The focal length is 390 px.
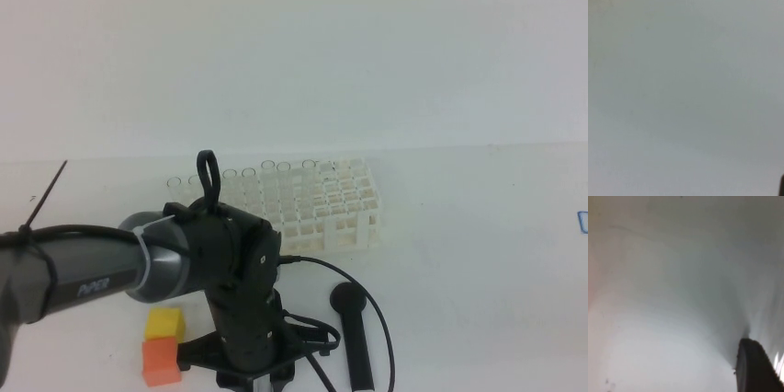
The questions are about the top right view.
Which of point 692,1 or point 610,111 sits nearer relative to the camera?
point 610,111

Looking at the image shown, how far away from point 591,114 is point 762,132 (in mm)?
185

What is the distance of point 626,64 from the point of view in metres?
0.451

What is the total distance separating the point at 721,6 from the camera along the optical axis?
0.524 m

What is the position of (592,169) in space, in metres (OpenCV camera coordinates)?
(-0.091, 0.071, 0.379)

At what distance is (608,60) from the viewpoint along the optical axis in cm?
45.0

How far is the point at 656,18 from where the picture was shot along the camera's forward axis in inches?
19.50

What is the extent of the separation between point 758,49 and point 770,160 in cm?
14.6

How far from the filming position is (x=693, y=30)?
1.623 feet

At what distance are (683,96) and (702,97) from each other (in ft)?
0.070

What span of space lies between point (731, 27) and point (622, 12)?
0.462ft

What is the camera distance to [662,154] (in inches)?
15.79

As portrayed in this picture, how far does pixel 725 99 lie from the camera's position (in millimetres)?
449

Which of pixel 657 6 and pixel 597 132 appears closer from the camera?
pixel 597 132

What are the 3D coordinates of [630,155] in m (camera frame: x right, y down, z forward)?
(-0.056, 0.058, 0.394)

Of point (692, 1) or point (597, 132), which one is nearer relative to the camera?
point (597, 132)

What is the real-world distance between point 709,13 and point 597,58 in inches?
6.39

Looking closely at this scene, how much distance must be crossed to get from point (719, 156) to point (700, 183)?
1.40 inches

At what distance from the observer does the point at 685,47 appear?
0.479m

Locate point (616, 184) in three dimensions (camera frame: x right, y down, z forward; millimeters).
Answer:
(-67, 84, 377)

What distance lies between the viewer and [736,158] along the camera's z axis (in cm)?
41.4
